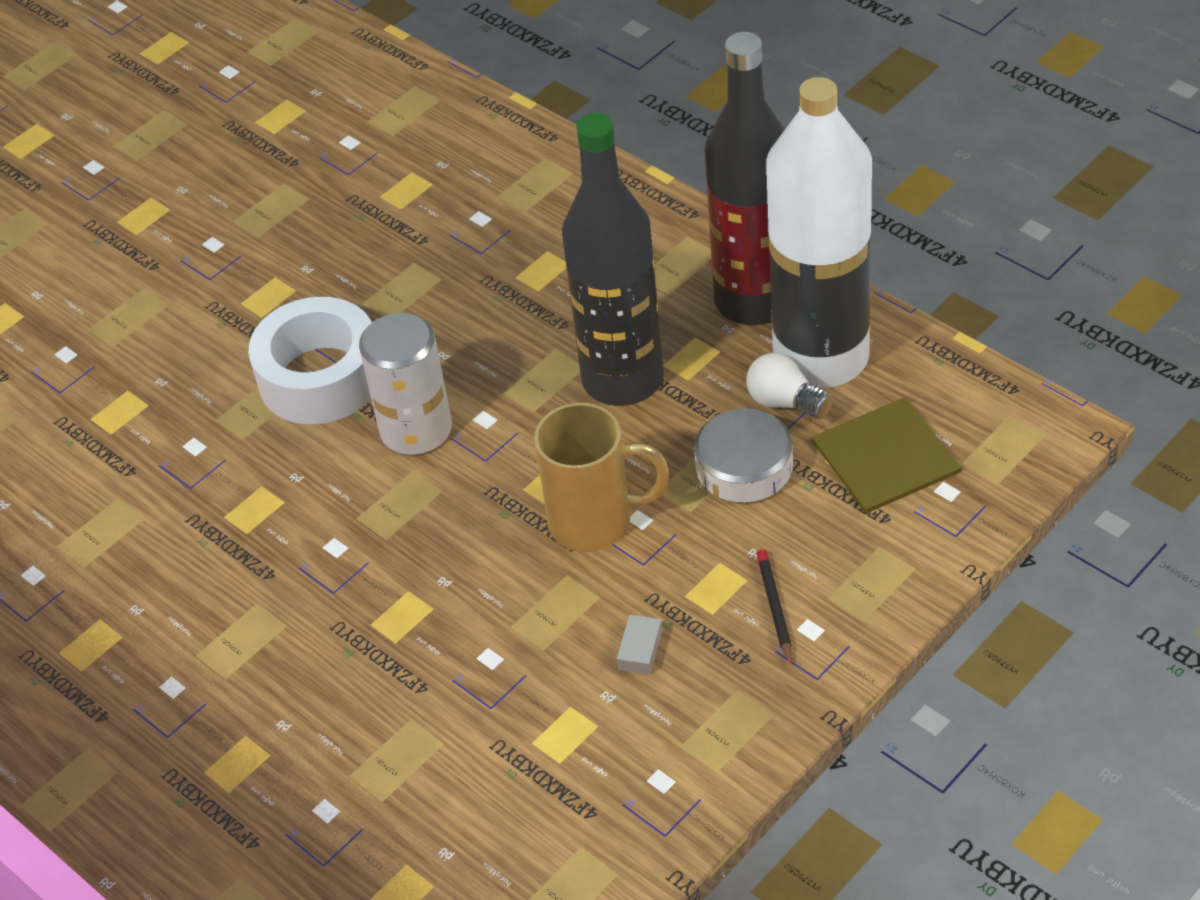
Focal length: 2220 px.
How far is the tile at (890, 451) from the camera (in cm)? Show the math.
Real size ≈ 9.7 cm
Edges: (837, 475), (934, 433)
Size in pixels = √((934 − 837)² + (475 − 433)²) = 106 px
Depth = focal length × real size ÷ size in pixels = 2220 × 9.7 ÷ 106 = 203.2 cm
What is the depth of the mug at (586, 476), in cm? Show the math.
Real size ≈ 11.3 cm
Edges: (536, 430), (629, 516)
Size in pixels = √((629 − 536)² + (516 − 430)²) = 127 px
Depth = focal length × real size ÷ size in pixels = 2220 × 11.3 ÷ 127 = 197.5 cm
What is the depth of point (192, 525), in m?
1.957
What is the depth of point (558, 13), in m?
3.487
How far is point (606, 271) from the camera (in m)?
1.879
